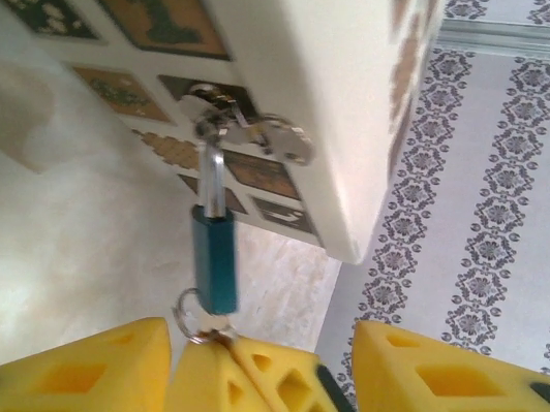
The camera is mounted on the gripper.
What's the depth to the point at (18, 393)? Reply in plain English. Along the camera's viewing axis, the point at (18, 393) is 6.0 cm out.
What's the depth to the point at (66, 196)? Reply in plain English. Along the camera's viewing axis, the point at (66, 196) is 13.1 cm out.
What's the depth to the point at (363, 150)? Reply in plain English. Along the camera's viewing axis, the point at (363, 150) is 13.1 cm out.
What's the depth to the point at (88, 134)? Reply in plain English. Along the camera's viewing axis, the point at (88, 134) is 13.3 cm out.
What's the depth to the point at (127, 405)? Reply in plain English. Along the camera's viewing axis, the point at (127, 405) is 6.7 cm out.
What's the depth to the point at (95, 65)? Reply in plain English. Along the camera's viewing axis, the point at (95, 65) is 10.8 cm out.
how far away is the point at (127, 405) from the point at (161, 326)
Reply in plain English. Going straight from the point at (161, 326) to the point at (127, 405) covers 2.1 cm.
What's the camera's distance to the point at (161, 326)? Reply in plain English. The camera is separated from the point at (161, 326) by 8.6 cm.
